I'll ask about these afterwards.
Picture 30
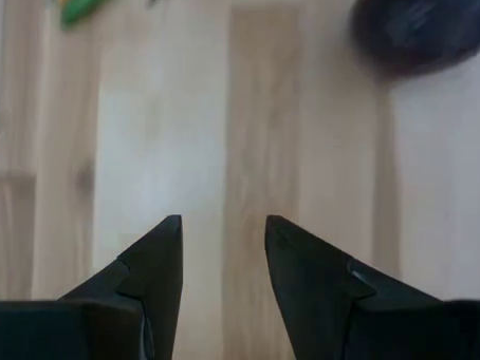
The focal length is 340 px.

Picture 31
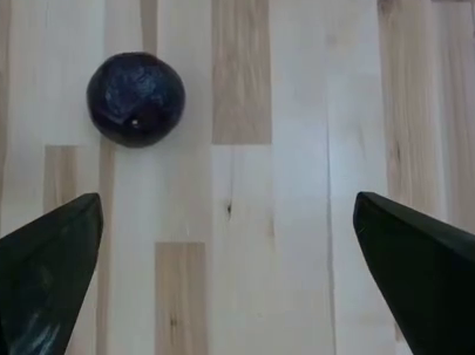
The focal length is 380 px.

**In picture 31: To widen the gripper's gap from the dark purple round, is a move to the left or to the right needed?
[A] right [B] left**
A

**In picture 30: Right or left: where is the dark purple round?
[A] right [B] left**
A

